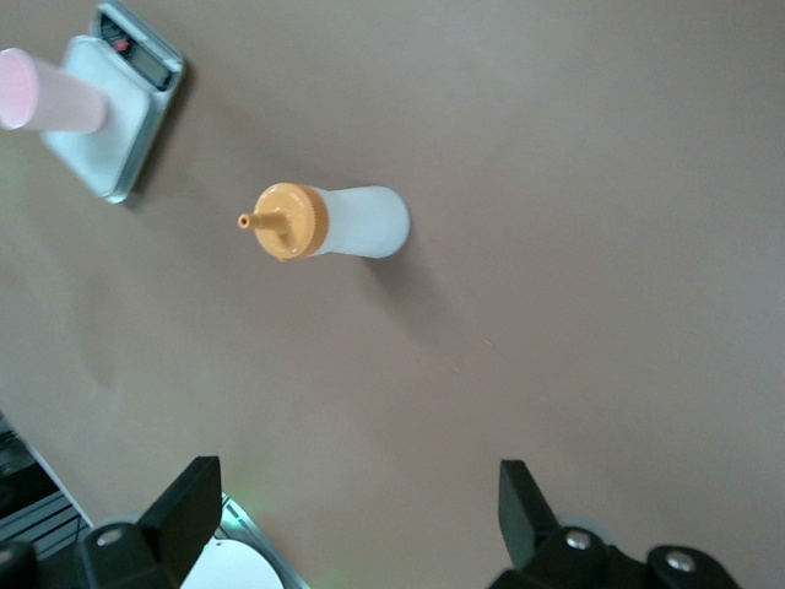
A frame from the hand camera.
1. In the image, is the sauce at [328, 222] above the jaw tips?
Yes.
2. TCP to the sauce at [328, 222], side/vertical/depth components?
Move the gripper 3.6cm left, 9.2cm up and 19.0cm forward.
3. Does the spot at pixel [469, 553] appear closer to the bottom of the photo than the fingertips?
Yes.
